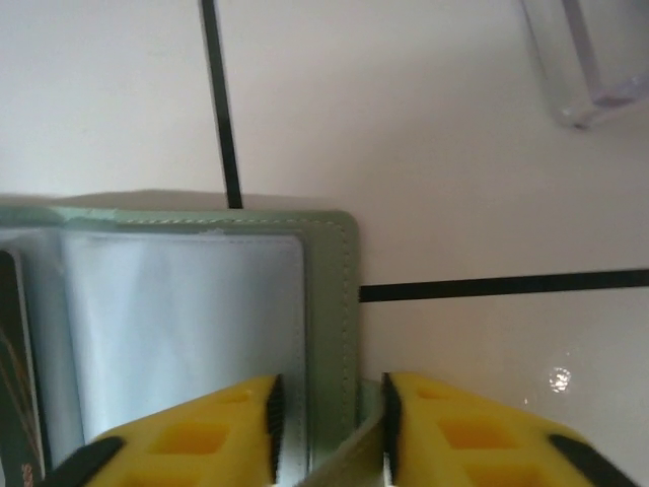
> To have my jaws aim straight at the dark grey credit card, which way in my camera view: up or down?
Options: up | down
down
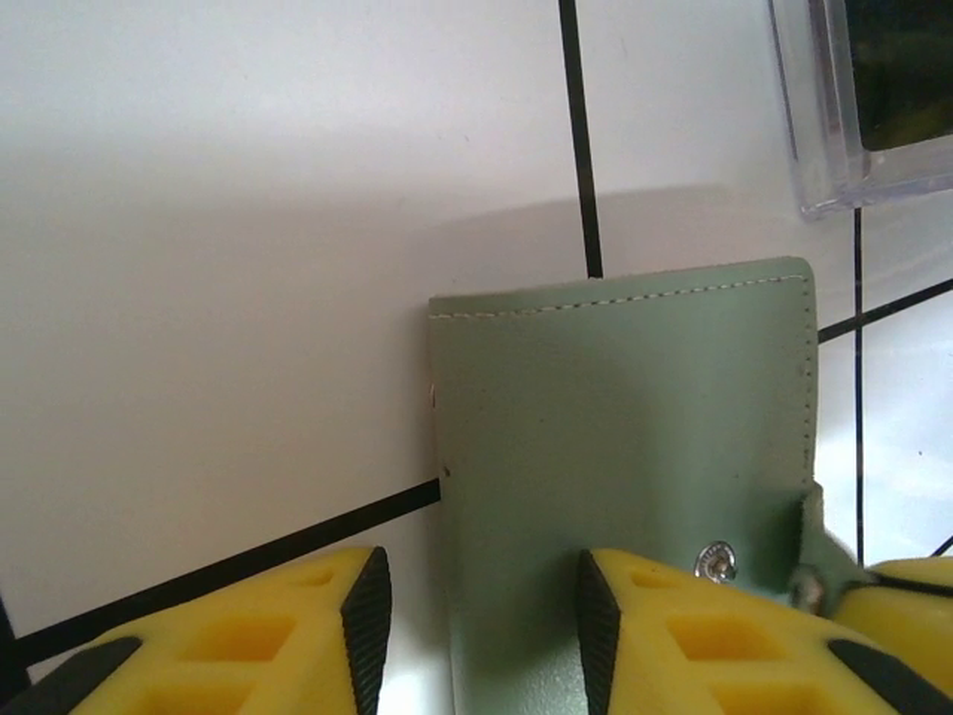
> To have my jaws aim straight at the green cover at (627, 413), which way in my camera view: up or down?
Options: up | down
up
